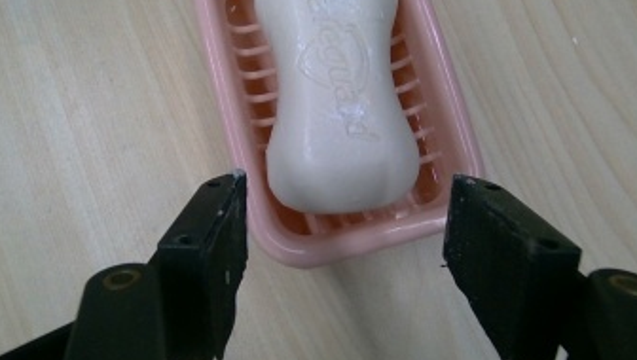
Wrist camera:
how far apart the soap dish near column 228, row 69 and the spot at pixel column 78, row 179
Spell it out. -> eight centimetres
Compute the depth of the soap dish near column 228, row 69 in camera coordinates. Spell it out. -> fourteen centimetres
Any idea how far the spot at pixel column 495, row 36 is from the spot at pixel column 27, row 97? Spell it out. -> twenty-one centimetres
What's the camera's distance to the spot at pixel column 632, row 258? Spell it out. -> eighteen centimetres
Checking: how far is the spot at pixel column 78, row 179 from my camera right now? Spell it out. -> seventeen centimetres
